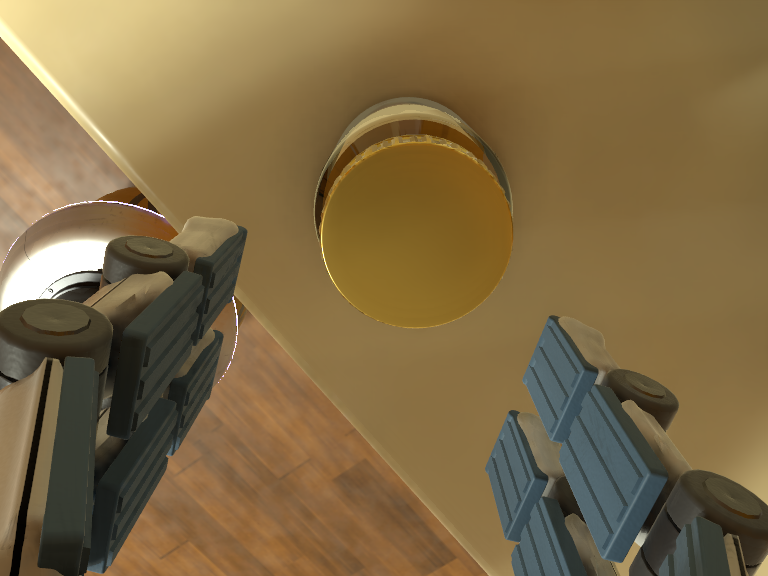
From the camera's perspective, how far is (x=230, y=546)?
1.575m

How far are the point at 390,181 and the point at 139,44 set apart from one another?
18.3 centimetres

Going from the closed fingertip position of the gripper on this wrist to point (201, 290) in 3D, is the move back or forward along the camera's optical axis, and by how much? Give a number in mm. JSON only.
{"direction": "back", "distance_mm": 29}

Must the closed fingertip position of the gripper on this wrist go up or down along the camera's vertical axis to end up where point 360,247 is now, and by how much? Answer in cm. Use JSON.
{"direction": "up", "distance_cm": 3.7}

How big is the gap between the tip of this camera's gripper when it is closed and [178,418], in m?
0.043

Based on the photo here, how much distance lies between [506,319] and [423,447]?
0.324ft

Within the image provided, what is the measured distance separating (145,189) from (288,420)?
45.64 inches

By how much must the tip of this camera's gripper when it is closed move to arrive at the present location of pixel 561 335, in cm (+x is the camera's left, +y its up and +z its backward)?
(-4.3, 1.2, -0.1)

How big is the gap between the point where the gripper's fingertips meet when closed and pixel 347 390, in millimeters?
246

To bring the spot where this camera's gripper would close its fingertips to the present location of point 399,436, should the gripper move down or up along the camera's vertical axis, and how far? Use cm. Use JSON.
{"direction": "down", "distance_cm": 6.9}

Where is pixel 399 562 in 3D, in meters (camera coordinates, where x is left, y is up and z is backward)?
(-0.038, -0.678, -1.589)

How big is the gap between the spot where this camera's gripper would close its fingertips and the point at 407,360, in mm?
236

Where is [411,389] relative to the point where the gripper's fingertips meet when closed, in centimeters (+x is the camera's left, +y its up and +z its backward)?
(-1.9, -3.8, -24.1)

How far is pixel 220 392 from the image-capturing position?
4.677 ft

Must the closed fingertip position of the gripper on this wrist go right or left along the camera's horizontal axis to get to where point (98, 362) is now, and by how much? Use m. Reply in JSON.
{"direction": "left", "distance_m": 0.037}

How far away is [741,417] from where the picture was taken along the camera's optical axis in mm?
393

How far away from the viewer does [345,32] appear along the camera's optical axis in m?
0.319

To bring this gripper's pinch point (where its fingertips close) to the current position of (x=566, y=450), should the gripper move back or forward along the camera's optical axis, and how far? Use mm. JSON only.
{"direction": "back", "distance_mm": 19}

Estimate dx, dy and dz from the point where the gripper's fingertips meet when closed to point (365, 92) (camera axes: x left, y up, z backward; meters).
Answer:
(0.007, 0.123, -0.181)

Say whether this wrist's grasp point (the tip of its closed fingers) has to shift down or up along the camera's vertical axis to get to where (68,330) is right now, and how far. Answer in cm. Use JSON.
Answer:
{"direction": "up", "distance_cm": 1.7}
